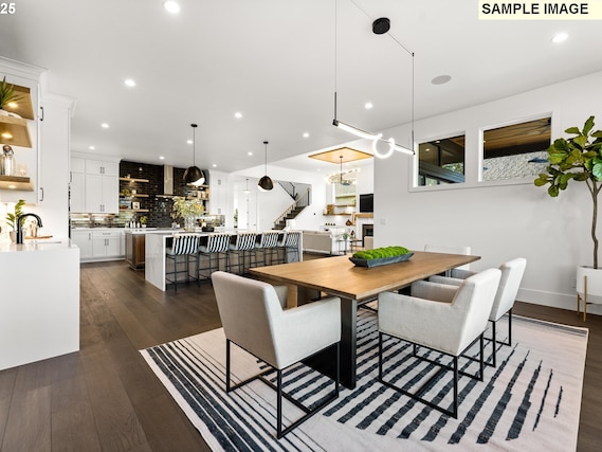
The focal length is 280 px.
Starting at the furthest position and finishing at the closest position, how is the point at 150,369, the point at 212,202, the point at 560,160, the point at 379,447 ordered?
the point at 212,202, the point at 560,160, the point at 150,369, the point at 379,447

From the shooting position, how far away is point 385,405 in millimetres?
1698

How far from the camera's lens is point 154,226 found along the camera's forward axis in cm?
860

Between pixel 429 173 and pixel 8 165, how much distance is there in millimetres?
5611

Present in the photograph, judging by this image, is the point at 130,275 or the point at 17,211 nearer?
the point at 17,211

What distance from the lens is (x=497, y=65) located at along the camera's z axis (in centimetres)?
312

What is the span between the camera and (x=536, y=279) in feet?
12.2

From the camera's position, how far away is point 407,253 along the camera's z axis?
2670 mm

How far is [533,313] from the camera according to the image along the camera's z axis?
3.34 m

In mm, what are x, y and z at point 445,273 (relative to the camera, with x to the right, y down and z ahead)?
(1559, 510, 3029)

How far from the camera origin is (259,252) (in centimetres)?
612

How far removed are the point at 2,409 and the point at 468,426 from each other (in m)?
2.66

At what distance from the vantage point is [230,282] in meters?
1.58

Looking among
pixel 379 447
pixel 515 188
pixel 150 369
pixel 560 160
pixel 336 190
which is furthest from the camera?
pixel 336 190

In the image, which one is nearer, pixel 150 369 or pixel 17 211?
pixel 150 369

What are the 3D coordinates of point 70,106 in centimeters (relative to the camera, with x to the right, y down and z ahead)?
(-323, -168, 405)

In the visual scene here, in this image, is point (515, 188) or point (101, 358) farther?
point (515, 188)

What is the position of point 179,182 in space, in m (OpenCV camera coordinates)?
(-3.79, -1.36, 8.96)

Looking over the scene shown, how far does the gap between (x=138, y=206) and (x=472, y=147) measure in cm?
843

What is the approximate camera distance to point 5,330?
217 centimetres

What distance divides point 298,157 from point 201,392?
7.74 meters

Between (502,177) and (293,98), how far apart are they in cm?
321

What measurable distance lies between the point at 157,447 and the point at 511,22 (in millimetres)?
3968
